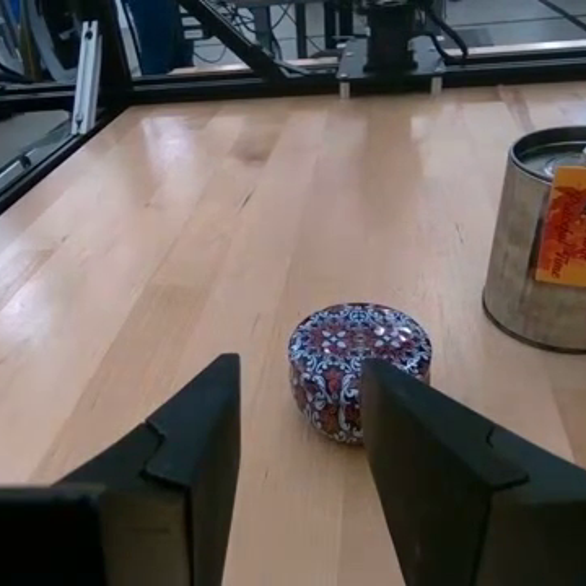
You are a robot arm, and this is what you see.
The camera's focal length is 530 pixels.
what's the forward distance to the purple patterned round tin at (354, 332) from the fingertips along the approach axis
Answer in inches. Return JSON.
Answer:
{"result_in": 4.6}
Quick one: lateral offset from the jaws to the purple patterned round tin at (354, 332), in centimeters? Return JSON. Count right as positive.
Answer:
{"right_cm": 3.1}
